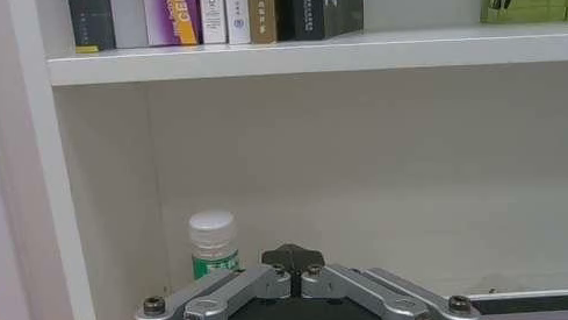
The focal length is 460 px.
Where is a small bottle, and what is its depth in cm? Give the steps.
Pixel: (213, 230)
Endpoints: (193, 245), (233, 241)
Span in the image = sqrt((233 - 193)**2 + (245 - 241)**2) = 40 px
Actual span ~ 3.4 cm
Distance from the camera = focal length * actual span / span in the image = 460 * 3.4 / 40 = 39.1 cm
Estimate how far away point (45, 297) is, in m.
0.649
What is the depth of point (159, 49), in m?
0.353
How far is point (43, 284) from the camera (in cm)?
64.3
